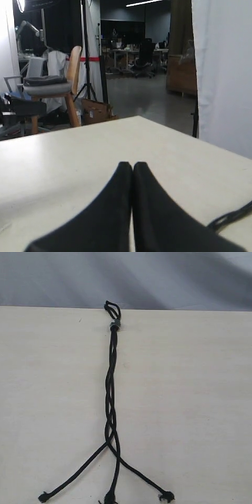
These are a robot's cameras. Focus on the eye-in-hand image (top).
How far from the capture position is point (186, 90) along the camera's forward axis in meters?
4.634

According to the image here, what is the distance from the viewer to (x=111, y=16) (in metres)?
5.387

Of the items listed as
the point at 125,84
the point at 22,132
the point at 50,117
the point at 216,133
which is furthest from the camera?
the point at 125,84

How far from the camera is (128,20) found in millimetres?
5537

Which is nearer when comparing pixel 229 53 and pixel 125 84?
pixel 229 53

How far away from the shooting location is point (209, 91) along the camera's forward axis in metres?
1.190

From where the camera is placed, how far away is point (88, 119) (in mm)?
3176

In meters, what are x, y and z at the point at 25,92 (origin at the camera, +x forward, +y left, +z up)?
(2.067, 0.800, 0.267)

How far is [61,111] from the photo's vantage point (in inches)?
137.48

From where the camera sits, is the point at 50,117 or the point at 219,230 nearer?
the point at 219,230

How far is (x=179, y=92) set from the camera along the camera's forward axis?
4901mm

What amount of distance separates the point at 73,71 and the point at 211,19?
1.275 m

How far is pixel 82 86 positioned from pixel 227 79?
240.8 centimetres

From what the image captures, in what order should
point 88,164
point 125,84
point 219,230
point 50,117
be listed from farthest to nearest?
point 125,84 → point 50,117 → point 88,164 → point 219,230

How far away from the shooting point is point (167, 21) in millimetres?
5489

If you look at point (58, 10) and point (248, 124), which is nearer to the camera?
point (248, 124)

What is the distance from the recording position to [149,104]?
13.839ft

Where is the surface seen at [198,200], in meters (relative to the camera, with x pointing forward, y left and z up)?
(0.574, -0.157, -0.162)

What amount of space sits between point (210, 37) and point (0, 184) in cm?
96.1

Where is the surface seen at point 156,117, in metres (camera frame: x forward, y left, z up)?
(3.553, -0.422, 0.120)

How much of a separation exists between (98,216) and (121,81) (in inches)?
223.69

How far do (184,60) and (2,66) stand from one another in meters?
2.905

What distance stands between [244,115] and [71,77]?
55.54 inches
